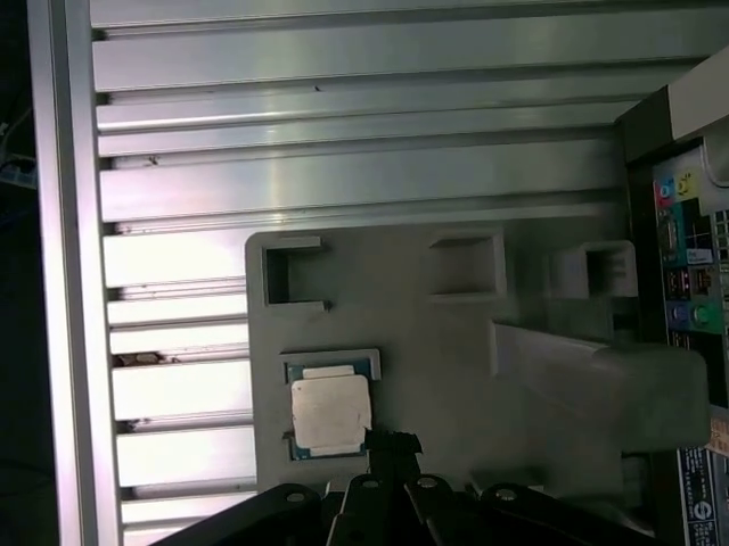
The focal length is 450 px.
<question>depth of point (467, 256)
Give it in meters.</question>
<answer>0.267</answer>
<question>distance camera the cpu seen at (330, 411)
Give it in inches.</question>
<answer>9.8</answer>
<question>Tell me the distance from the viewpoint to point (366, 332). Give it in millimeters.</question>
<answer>265</answer>
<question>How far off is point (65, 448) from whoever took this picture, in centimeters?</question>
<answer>26.4</answer>
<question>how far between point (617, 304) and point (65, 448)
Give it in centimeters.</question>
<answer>34.4</answer>
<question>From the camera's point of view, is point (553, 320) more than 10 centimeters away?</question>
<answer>yes</answer>
